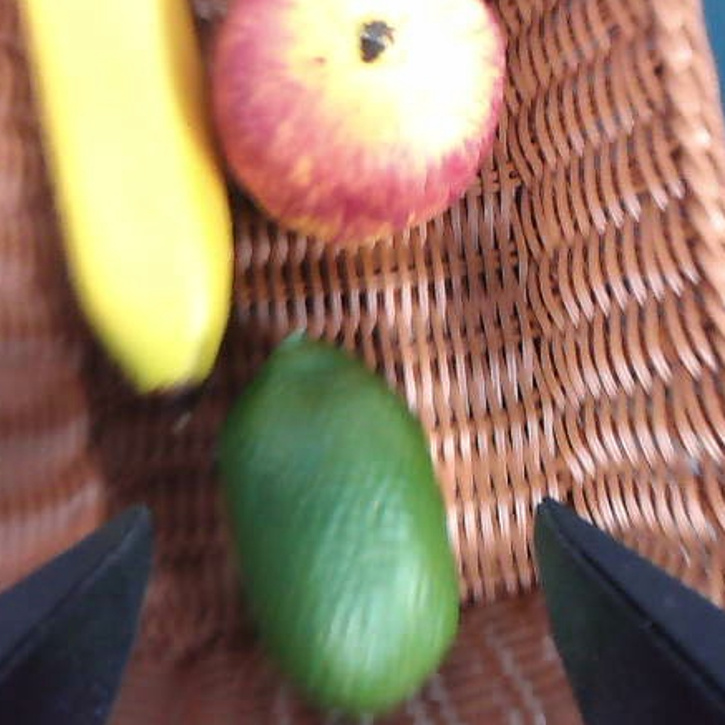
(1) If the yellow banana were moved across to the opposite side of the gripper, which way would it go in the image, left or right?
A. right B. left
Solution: A. right
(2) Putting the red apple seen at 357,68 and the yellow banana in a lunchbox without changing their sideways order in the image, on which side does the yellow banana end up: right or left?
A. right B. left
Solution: B. left
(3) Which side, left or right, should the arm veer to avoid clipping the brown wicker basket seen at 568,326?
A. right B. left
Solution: B. left
